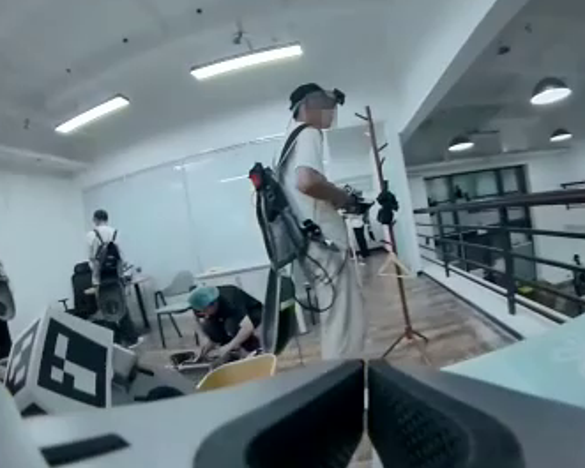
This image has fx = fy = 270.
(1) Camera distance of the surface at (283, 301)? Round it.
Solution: Around 1.1 meters.
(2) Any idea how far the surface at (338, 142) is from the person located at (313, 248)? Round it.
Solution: Around 3.1 meters.
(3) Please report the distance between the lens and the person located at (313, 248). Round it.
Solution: It's 1.1 meters away.
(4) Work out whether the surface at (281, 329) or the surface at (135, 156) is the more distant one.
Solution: It would be the surface at (135, 156).
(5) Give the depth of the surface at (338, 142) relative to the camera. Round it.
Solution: I'd estimate 3.8 meters.
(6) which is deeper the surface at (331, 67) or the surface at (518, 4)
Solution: It's the surface at (331, 67).
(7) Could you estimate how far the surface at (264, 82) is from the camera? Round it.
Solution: Depth: 3.6 meters.
